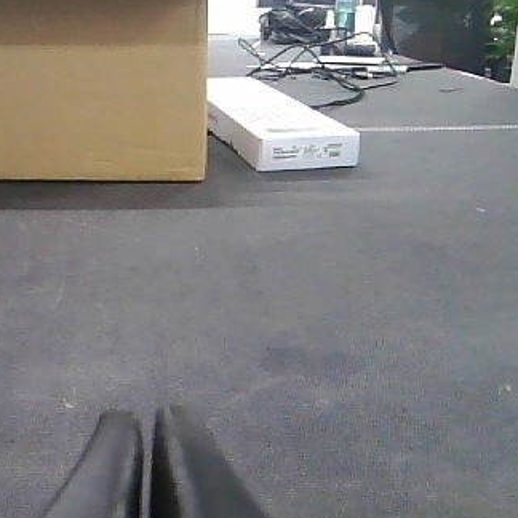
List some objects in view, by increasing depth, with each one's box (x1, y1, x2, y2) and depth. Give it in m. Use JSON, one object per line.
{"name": "white box", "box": [208, 77, 360, 171], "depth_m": 1.081}
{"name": "black cable", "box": [238, 29, 398, 110], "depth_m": 2.111}

